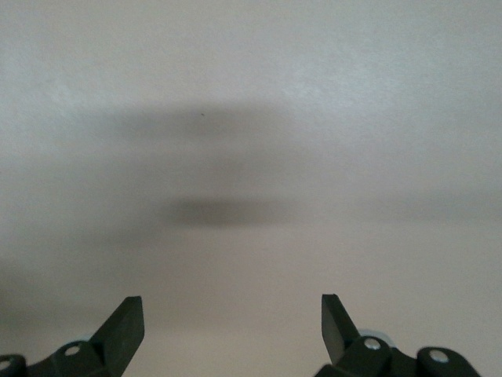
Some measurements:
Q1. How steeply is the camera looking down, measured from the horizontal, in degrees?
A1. 74 degrees

